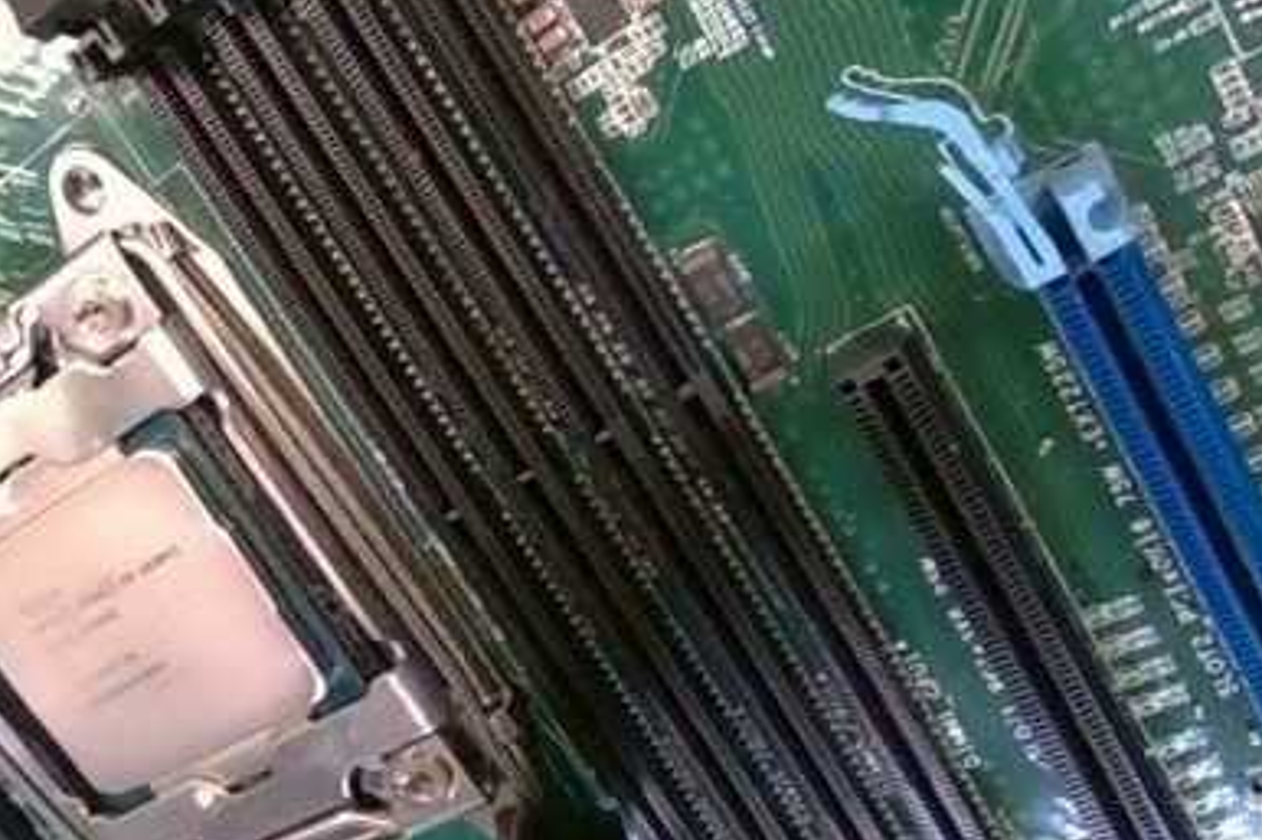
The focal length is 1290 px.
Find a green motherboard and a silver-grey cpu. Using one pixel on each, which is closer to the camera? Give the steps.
Green motherboard: at (792, 63), depth ~ 12.4 cm
Silver-grey cpu: at (145, 625), depth ~ 16.3 cm
Depths: 12.4 < 16.3
Closer to the camera: green motherboard
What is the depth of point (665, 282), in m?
0.135
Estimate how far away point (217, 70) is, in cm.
13.9
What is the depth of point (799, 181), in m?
0.128
